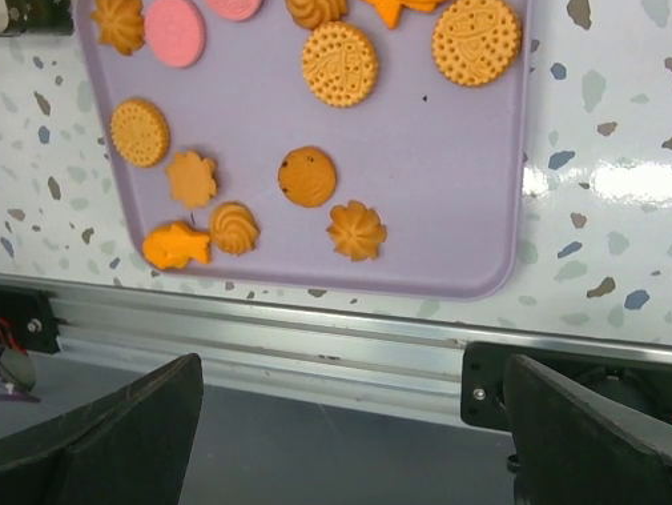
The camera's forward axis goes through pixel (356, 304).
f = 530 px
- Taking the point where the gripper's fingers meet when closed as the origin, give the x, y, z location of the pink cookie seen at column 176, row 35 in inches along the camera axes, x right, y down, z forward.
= -4.7, -7.8, 7.7
